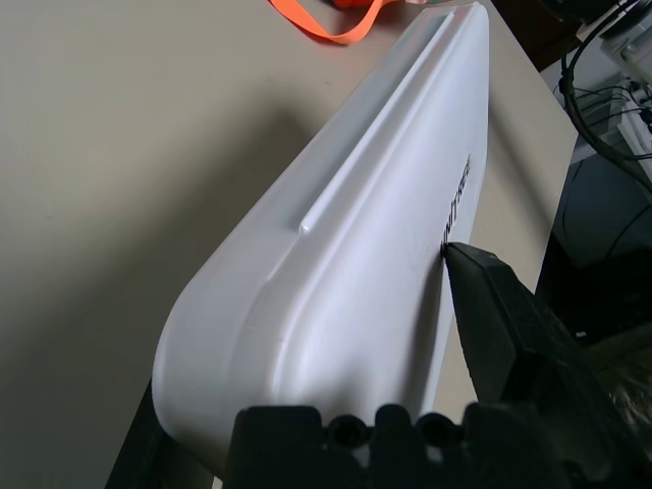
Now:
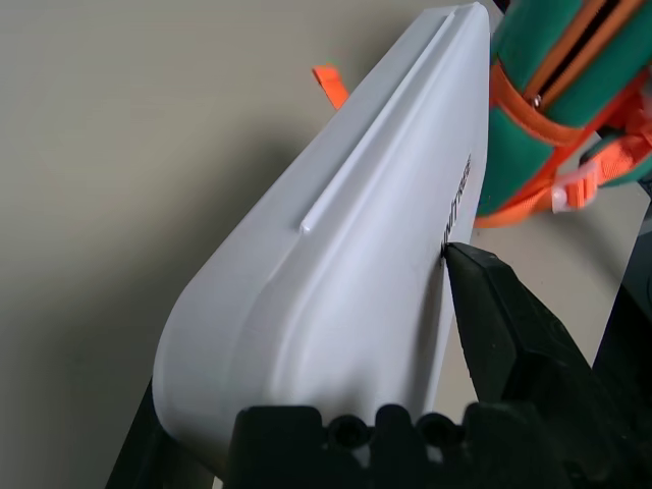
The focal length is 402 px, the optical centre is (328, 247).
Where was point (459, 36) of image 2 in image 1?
moved
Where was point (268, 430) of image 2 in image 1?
on the gripper
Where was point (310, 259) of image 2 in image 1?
moved
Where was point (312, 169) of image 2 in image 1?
moved
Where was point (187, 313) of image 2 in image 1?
on the gripper
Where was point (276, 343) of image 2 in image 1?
moved
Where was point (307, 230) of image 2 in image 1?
moved
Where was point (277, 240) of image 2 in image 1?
moved
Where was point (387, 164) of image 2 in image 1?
moved
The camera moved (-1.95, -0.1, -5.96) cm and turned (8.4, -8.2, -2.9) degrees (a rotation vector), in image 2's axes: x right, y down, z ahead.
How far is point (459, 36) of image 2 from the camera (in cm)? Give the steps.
Same point in image 1: it moved, so can't triangulate
Depth ≈ 13.9 cm
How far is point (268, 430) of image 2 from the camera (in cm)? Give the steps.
Same point in image 1: it moves with the camera, so can't triangulate
Depth ≈ 5.9 cm
